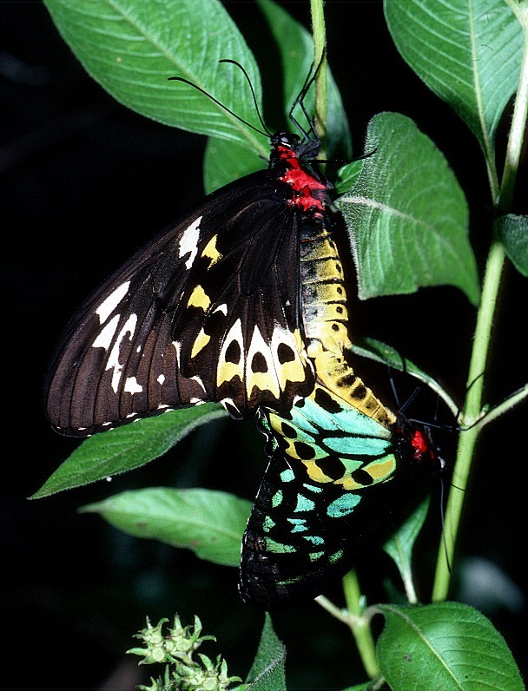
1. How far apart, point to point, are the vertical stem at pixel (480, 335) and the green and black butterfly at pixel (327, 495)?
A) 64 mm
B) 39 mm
A)
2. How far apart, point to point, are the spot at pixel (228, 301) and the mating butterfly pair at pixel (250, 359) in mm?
18 mm
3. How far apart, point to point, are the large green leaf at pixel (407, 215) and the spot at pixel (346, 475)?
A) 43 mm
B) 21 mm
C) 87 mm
C)
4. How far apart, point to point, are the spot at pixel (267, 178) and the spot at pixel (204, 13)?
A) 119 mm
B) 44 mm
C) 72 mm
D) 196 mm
B)
